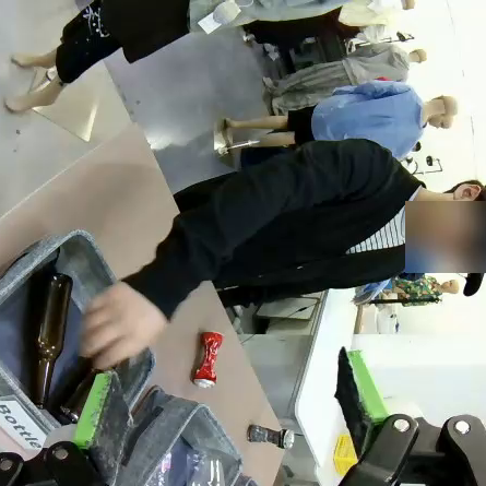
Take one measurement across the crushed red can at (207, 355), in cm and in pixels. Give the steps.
True size: about 12.7 cm
Edge pixels: (203, 387), (211, 332)
Size in pixels = sqrt((211 - 203)^2 + (387 - 332)^2) = 56 px
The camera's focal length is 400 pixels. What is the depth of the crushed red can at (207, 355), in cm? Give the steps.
Distance = focal length * true size / size in pixels = 400 * 12.7 / 56 = 90.7 cm
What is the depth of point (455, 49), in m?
3.687
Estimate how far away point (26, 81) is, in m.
1.418
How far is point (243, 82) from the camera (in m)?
3.214
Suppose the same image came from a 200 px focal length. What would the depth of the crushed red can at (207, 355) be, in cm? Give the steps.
Distance = focal length * true size / size in pixels = 200 * 12.7 / 56 = 45.4 cm
